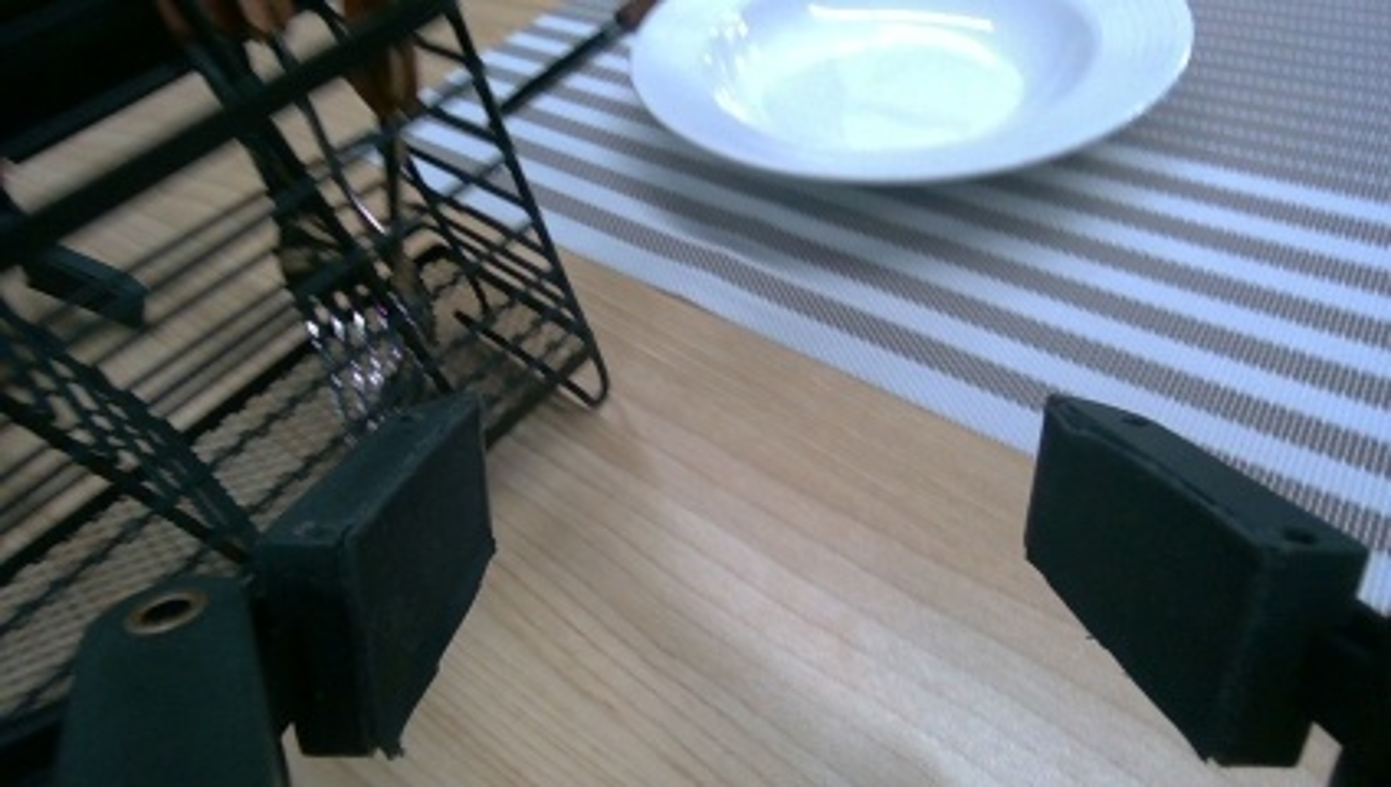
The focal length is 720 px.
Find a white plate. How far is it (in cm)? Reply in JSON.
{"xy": [857, 90], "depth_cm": 31.0}
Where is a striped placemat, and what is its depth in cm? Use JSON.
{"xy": [1153, 277], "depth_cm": 22.8}
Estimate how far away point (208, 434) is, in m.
0.251
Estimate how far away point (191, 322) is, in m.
0.294
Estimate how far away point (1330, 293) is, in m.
0.214
